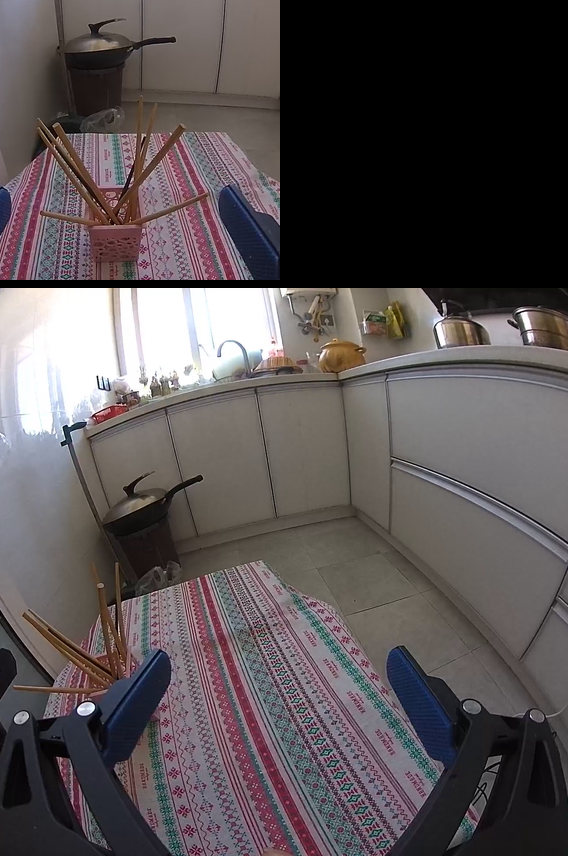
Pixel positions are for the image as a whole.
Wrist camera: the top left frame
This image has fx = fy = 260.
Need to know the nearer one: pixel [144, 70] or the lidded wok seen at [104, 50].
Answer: The lidded wok seen at [104, 50]
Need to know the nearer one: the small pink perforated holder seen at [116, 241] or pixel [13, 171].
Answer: The small pink perforated holder seen at [116, 241]
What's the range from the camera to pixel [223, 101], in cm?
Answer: 136.0 cm
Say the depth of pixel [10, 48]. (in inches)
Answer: 27.7 in
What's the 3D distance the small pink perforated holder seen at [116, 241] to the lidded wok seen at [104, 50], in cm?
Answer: 76.1 cm
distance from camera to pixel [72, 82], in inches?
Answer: 42.5 in
